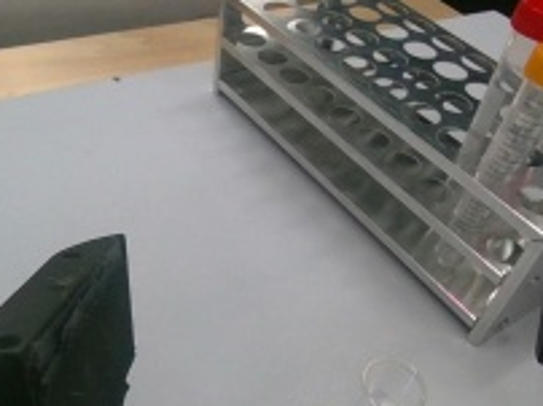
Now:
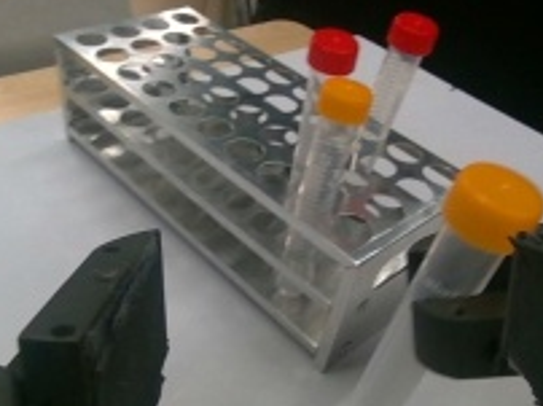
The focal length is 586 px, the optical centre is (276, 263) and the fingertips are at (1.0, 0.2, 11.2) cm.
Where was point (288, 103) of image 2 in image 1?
[458, 71]
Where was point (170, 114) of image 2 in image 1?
[340, 71]
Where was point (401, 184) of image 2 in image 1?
out of view
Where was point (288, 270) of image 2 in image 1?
[456, 238]
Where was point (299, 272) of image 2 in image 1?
[466, 242]
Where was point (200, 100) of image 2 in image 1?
[370, 60]
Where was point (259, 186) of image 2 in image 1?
[439, 150]
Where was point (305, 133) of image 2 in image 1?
[491, 100]
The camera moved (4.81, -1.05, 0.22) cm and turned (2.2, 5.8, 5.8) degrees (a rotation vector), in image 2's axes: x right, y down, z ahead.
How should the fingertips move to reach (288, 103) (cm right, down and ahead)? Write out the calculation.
In image 1: (458, 71)
Lens distortion: small
With the camera's turn undone = (458, 71) rotated by (-2.2, -5.8, -5.8) degrees = (375, 86)
Disparity in x = 375 - 288 = 87 px
Pixels from centre = 375 - 276 = 99 px
Depth = (focal length · move right - pixels from centre · move ahead) / disparity = (586 · 4.81 - 99 · 0.22) / 87 = (2818.66 - 21.78) / 87 = 2796.88 / 87 = 32.1 cm
Right of the camera = (x - centre x) · depth / focal length = (288 - 276) · 32.1 / 586 = 0.7 cm
Down from the camera = (y - centre y) · depth / focal length = (103 - 263) · 32.1 / 586 = -8.8 cm
From the fingertips = (right, down, depth) - fingertips = (0.7, -8.8, 32.1) - (1.0, 0.2, 11.2) = (-0.3, -9.0, 20.9) cm
If I closed now, would that point be between the fingertips? no
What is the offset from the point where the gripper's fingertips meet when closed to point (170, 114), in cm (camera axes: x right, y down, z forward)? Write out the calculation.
In image 1: (340, 71)
Lens distortion: small
With the camera's turn undone = (340, 71) rotated by (-2.2, -5.8, -5.8) degrees = (262, 94)
Disparity in x = 262 - 170 = 92 px
Pixels from centre = 262 - 276 = -14 px
Depth = (focal length · move right - pixels from centre · move ahead) / disparity = (586 · 4.81 - (-14) · 0.22) / 92 = (2818.66 - (-3.08)) / 92 = 2821.74 / 92 = 30.7 cm
Right of the camera = (x - centre x) · depth / focal length = (170 - 276) · 30.7 / 586 = -5.6 cm
Down from the camera = (y - centre y) · depth / focal length = (114 - 263) · 30.7 / 586 = -7.8 cm
From the fingertips = (right, down, depth) - fingertips = (-5.6, -7.8, 30.7) - (1.0, 0.2, 11.2) = (-6.6, -8.0, 19.5) cm
If I closed now, would that point be between the fingertips? no
